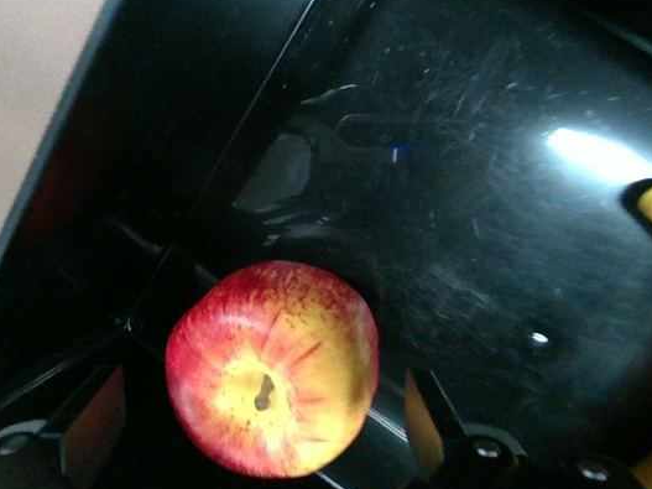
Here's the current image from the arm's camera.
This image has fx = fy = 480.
The physical width of the apple at pixel (x=272, y=363) comes out to 0.069 meters.
Looking through the camera, the apple at pixel (x=272, y=363) is about 0.142 meters away.
